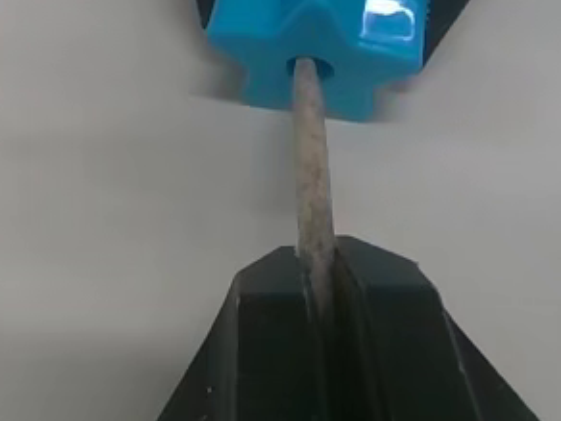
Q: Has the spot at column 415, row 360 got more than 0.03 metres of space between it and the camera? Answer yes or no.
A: Yes.
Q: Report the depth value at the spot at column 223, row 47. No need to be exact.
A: ~0.12 metres.
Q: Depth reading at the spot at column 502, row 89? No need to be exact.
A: ~0.13 metres.
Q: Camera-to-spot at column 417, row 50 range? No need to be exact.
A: ~0.11 metres.
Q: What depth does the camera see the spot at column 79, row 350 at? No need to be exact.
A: ~0.11 metres.
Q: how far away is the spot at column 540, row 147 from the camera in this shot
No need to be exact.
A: ~0.13 metres.
